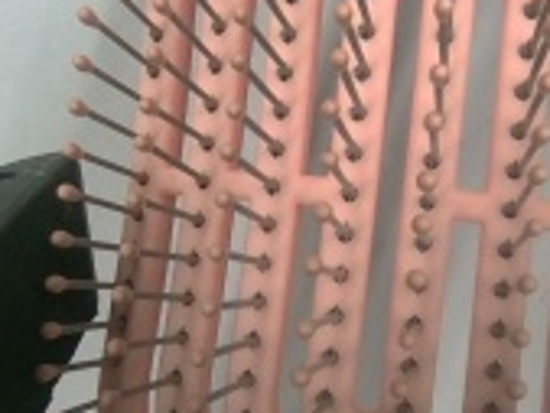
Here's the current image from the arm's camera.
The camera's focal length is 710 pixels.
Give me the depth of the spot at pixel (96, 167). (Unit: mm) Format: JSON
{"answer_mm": 149}

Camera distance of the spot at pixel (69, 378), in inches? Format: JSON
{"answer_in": 5.9}

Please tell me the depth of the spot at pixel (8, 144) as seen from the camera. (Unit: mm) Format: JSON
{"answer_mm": 151}

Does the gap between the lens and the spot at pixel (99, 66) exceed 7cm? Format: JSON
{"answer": true}

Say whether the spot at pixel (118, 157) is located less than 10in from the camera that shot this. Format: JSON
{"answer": true}

